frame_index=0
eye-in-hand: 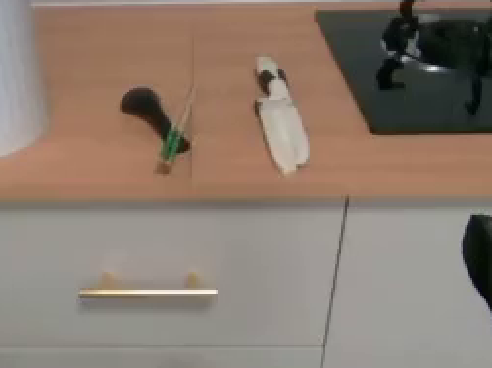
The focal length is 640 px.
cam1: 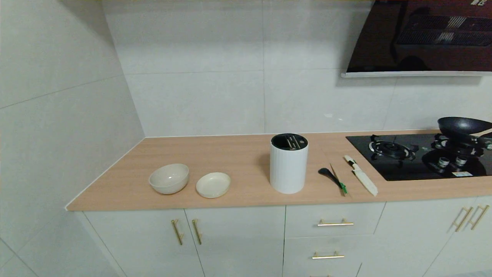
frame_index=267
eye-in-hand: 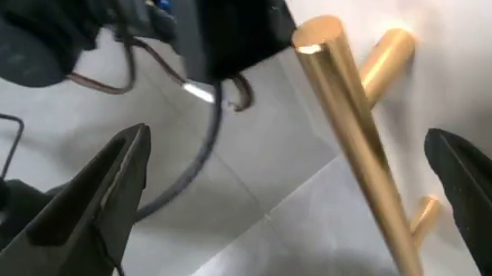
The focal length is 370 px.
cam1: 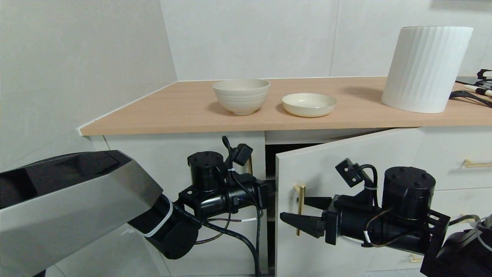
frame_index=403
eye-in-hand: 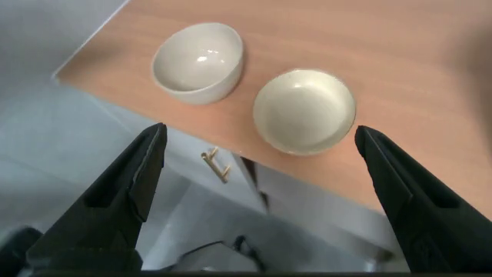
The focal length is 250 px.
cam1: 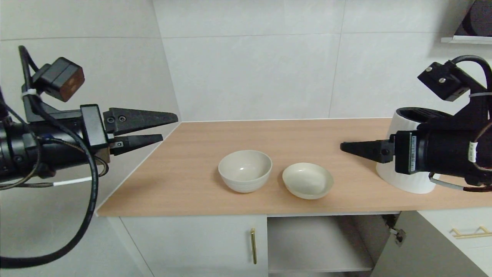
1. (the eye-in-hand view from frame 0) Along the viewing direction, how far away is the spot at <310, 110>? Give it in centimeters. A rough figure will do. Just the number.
72
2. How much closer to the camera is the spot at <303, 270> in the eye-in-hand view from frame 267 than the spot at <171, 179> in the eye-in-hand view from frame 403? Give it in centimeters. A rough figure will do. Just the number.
26
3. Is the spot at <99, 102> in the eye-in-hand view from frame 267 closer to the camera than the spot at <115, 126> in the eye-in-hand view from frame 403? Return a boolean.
true
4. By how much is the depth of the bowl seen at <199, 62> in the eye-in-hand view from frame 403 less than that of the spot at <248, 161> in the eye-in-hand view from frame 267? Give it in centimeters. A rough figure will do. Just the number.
31
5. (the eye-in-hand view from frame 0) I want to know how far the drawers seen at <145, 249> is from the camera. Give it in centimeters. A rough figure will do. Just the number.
63
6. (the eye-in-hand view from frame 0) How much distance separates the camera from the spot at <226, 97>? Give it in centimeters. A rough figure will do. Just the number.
74
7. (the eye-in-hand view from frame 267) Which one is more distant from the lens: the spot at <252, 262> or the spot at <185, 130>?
spot at <252, 262>
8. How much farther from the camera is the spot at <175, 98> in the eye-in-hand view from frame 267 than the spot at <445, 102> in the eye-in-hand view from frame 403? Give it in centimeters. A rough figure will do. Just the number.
28
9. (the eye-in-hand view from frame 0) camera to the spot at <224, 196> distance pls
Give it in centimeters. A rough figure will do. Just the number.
59
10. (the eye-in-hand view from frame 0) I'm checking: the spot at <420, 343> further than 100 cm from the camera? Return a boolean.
false
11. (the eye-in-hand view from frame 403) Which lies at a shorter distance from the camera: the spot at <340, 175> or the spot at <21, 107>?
spot at <340, 175>
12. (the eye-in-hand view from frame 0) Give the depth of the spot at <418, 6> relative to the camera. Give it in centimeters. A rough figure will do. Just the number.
107
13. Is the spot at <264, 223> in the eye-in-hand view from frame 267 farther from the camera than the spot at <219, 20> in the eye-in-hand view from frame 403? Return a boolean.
true
